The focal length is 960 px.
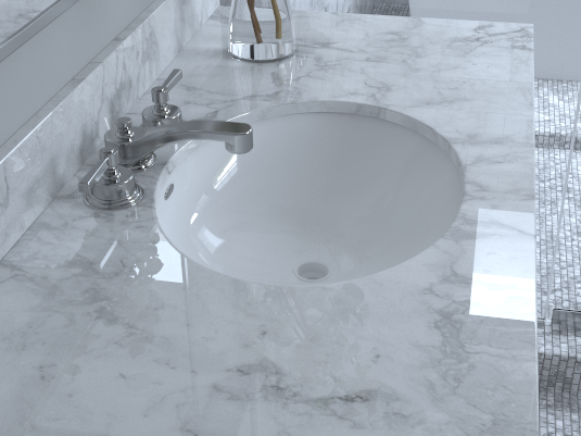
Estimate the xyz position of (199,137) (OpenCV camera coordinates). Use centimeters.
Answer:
(-12, -11, 129)

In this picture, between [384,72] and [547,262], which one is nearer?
[384,72]

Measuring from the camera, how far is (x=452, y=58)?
1690 mm

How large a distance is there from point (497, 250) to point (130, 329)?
44 centimetres

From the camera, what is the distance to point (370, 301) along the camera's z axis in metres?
1.05

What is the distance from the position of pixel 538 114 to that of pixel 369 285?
12.3 feet

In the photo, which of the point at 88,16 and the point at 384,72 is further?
the point at 384,72

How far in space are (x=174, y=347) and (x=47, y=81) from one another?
1.50 feet

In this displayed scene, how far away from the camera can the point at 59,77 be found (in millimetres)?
1296

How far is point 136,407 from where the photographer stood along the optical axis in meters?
0.91

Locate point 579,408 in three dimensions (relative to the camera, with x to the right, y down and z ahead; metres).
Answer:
(0.66, 0.44, 2.19)

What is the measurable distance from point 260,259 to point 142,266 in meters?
0.31

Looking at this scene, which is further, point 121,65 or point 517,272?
point 121,65

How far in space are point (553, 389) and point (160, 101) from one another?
1.29 metres

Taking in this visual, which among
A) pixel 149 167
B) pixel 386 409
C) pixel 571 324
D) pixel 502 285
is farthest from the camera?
pixel 571 324

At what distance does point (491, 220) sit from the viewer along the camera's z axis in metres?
1.20

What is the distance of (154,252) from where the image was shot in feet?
3.77

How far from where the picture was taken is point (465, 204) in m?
1.24

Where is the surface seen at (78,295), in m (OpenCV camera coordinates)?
(-0.24, 0.09, 1.07)

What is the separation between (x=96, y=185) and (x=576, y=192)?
3.34 meters

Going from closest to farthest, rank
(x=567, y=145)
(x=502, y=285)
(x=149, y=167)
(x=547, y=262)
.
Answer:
(x=502, y=285)
(x=149, y=167)
(x=547, y=262)
(x=567, y=145)

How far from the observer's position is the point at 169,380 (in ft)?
3.10

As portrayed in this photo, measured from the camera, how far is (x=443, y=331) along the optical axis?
3.30ft
